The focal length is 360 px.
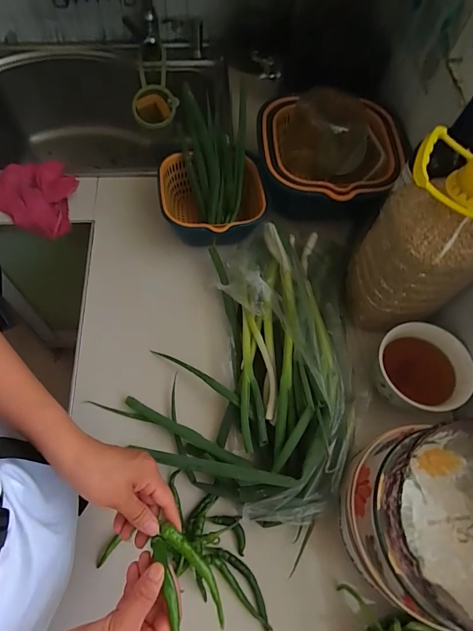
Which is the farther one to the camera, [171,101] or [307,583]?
[171,101]

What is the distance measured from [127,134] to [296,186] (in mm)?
635

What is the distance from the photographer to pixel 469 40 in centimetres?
58.4

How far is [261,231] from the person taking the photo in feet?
2.05

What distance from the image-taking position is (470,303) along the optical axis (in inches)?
20.51

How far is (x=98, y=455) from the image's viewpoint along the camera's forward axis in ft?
1.01

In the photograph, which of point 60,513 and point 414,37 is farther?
point 414,37

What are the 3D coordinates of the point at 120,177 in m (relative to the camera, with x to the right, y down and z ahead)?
(-0.230, -0.266, 0.719)

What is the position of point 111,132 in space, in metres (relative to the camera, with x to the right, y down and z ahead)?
(-0.355, -0.502, 1.034)

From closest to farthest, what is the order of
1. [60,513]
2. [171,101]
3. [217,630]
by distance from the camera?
[60,513] < [217,630] < [171,101]

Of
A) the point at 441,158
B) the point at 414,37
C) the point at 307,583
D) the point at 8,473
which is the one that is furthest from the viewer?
the point at 414,37

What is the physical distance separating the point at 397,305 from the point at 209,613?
46.0 centimetres

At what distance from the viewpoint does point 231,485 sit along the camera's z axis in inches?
16.68

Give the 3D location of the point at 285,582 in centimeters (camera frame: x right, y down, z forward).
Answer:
(6.4, 35.9, 45.7)

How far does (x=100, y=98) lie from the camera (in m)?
0.99

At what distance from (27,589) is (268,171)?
2.087 ft

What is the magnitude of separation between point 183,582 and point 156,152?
3.292ft

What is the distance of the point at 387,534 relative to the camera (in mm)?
339

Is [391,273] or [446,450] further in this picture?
[391,273]

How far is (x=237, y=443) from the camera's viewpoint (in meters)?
0.49

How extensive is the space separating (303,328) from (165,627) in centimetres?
34.9

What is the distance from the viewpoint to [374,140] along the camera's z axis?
0.66 m

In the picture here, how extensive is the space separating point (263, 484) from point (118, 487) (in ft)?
0.58
